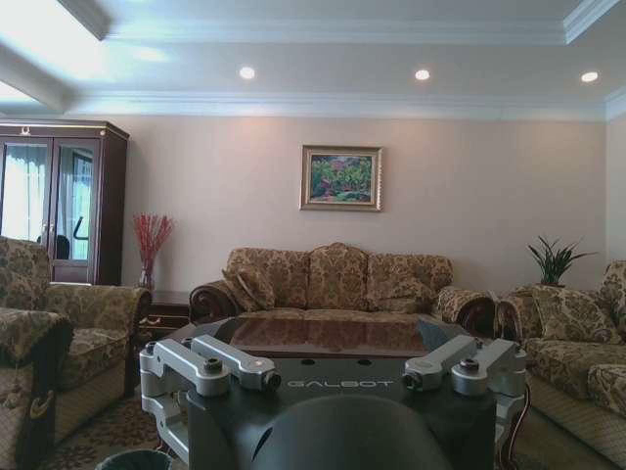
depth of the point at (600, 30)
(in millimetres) approx. 2618 mm
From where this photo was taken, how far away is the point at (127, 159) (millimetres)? approx. 3904 mm
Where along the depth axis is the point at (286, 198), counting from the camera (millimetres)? approx. 3828 mm
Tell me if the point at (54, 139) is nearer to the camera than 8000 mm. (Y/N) Y
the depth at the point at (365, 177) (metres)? approx. 3.795 m
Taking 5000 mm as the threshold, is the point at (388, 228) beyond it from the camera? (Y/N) N
